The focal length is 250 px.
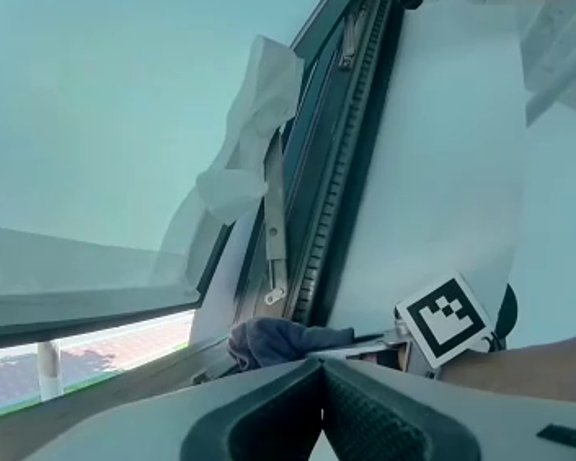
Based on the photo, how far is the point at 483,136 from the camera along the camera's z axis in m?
0.319

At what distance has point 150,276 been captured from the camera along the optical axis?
316 mm

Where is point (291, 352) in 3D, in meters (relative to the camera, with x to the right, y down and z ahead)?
(0.002, 0.139, 0.262)

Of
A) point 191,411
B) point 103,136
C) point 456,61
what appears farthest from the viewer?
point 456,61

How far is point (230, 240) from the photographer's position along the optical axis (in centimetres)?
39.3

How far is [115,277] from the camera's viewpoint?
26.4cm

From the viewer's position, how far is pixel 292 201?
1.187 ft

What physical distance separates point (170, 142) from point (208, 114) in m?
0.064

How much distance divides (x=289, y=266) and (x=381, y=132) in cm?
26.9

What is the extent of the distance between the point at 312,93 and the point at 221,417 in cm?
42.4

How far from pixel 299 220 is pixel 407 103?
0.928 ft

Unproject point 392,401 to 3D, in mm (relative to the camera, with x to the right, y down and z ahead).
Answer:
(32, 55, 64)

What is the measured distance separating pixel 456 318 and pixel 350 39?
46.6 cm

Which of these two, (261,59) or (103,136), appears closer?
(103,136)

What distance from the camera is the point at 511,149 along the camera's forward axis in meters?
0.299

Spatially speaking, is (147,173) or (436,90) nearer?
(147,173)

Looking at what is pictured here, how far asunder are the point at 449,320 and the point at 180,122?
341mm

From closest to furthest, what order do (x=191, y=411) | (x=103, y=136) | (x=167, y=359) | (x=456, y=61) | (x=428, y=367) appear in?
(x=191, y=411) → (x=428, y=367) → (x=103, y=136) → (x=167, y=359) → (x=456, y=61)

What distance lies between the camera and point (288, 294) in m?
0.336

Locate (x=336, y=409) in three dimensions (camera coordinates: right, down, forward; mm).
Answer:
(19, 73, 85)

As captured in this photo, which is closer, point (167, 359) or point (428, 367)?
point (428, 367)

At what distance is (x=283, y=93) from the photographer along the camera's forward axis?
0.322m

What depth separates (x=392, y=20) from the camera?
381mm
